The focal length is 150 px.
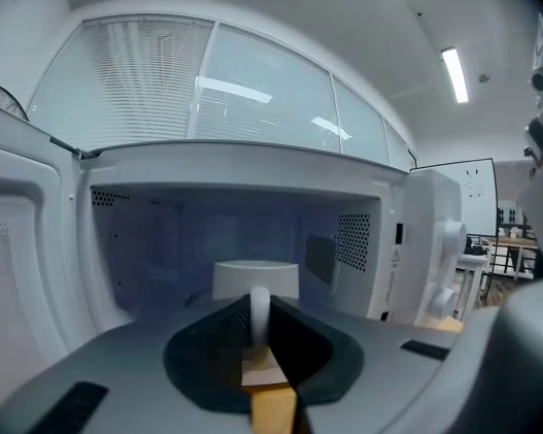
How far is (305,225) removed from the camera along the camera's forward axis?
1.075 ft

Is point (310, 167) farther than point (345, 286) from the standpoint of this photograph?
No

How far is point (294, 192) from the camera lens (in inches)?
5.13

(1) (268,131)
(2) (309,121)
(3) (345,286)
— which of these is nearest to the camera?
(3) (345,286)

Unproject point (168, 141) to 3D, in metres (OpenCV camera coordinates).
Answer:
(-0.080, -0.060, 0.100)

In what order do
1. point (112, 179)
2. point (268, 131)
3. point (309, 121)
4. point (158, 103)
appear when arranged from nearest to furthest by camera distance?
point (112, 179)
point (158, 103)
point (268, 131)
point (309, 121)

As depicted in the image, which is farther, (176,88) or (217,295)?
(176,88)

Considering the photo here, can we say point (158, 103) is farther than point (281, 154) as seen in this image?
Yes

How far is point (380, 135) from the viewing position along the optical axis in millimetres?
1646

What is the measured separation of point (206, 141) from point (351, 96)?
1.995m

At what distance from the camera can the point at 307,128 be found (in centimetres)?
100.6

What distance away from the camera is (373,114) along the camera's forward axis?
5.230 ft

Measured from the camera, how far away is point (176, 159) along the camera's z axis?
0.103m

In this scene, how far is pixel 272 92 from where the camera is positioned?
0.870m

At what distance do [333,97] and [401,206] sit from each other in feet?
5.129

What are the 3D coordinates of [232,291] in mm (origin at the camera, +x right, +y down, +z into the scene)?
(-30, 59, 112)

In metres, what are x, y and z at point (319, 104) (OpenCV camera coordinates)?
(0.403, -0.901, 1.088)

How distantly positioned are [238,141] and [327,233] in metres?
0.192

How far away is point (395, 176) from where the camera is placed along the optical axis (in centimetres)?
14.1

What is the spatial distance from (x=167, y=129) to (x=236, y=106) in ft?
1.291

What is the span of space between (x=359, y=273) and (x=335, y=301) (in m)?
0.066

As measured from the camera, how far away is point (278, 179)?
0.118 metres
